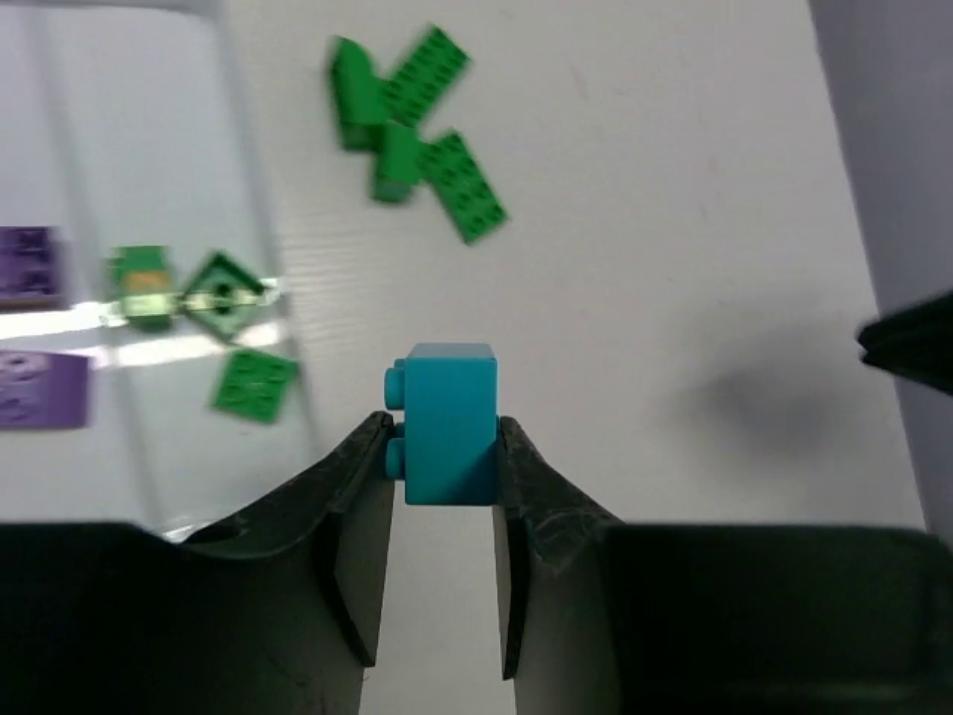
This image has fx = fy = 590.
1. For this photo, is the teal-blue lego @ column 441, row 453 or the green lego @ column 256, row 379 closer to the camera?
teal-blue lego
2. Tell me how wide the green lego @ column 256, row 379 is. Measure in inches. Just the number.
1.2
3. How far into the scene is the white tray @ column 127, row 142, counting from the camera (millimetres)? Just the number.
283
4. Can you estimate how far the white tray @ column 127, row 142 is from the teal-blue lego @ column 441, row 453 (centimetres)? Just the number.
25.9
